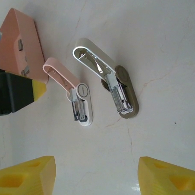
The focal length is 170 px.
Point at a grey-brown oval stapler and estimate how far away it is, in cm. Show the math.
Location: (119, 88)
Edges: (80, 38), (138, 111)
Apparent size = sqrt((138 - 80)**2 + (111 - 38)**2) = 93 px
True size ~ 10.8 cm
Distance = focal length * true size / apparent size = 170 * 10.8 / 93 = 19.7 cm
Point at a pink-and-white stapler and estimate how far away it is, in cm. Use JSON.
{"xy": [81, 104], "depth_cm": 25.9}
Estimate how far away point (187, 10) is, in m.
0.171
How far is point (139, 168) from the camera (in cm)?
9.1
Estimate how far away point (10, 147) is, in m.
0.495
